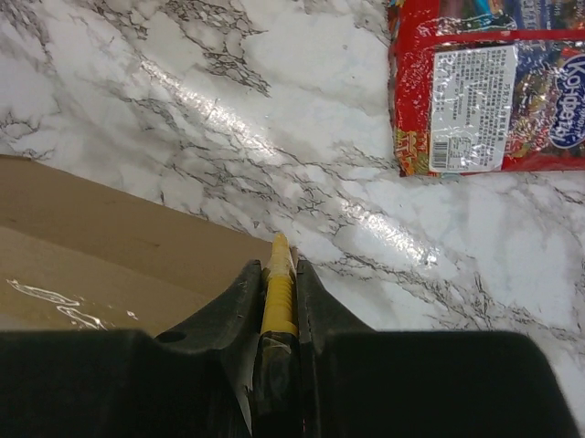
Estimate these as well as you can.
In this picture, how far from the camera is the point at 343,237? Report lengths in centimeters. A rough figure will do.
34 cm

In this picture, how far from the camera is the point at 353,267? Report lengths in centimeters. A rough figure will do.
34 cm

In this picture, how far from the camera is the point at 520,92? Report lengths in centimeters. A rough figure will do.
28 cm

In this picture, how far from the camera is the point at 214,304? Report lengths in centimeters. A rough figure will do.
10 cm

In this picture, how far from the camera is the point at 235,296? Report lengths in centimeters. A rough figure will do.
10 cm

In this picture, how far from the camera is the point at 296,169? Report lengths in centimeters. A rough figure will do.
33 cm

